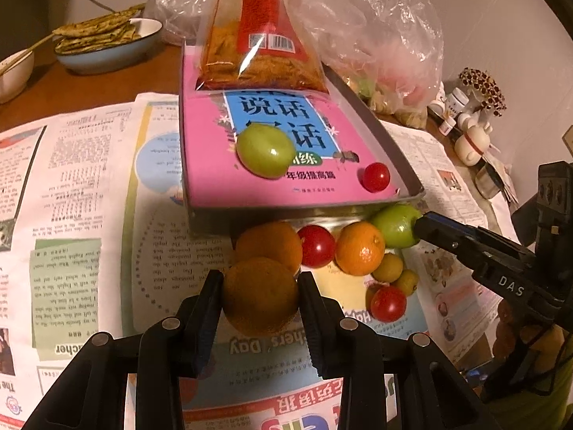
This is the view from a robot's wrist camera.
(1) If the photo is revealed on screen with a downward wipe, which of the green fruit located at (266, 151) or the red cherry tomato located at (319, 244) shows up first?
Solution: the green fruit
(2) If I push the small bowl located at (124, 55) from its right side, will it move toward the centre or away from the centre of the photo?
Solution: away from the centre
